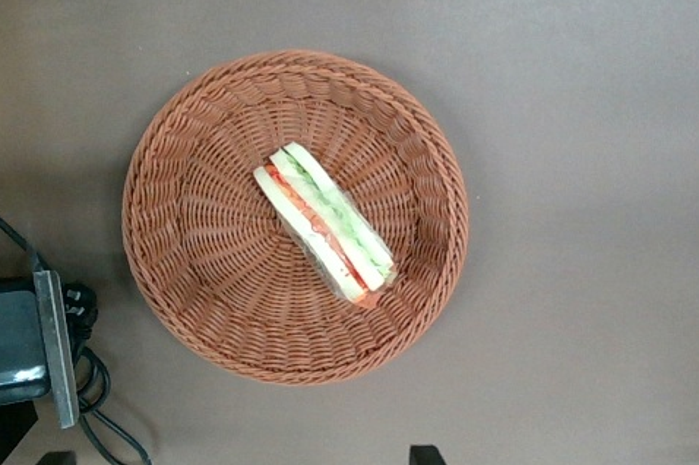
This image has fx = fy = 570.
Prompt: In this image, is the basket at (192,269) narrower than 0.2 metres? Answer yes or no.
Response: no

Prompt: What's the distance from my viewpoint to the sandwich at (328,225) in m?
Response: 0.437 metres

Prompt: I want to know how far the basket at (192,269) is from the sandwich at (328,225). Give it in m.
Response: 0.163 metres

